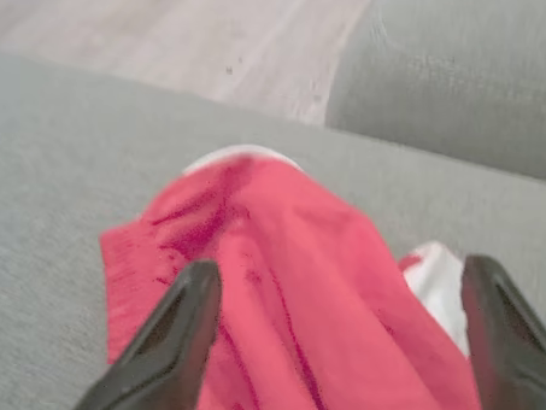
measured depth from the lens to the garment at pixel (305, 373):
18.0 centimetres
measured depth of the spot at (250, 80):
93.9 centimetres
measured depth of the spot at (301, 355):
18.4 centimetres
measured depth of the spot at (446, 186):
28.8 centimetres
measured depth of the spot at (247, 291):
20.5 centimetres
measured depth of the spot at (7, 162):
32.0 centimetres
